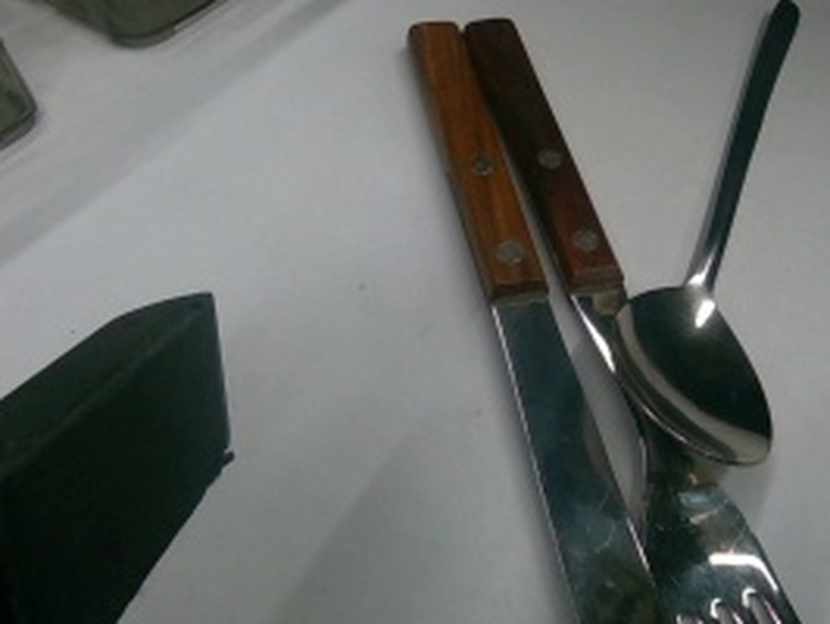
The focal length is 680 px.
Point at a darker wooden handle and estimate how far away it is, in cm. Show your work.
Position in the image: (522, 107)
Edge pixels: (517, 165), (566, 144)
Size in the image = sqrt((566 - 517)**2 + (165 - 144)**2) = 53 px
Physical size ~ 1.4 cm
Depth = focal length * physical size / size in the image = 680 * 1.4 / 53 = 18.0 cm
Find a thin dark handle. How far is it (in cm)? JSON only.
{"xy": [781, 23], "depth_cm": 22.5}
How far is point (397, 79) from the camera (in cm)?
19.8
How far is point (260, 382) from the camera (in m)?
0.137
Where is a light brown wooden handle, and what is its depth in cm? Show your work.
Position in the image: (494, 219)
Edge pixels: (447, 169), (501, 152)
Size in the image = sqrt((501 - 447)**2 + (169 - 152)**2) = 57 px
Physical size ~ 1.4 cm
Depth = focal length * physical size / size in the image = 680 * 1.4 / 57 = 16.7 cm
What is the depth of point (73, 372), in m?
0.067
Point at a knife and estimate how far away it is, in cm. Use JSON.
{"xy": [613, 591], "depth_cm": 11.3}
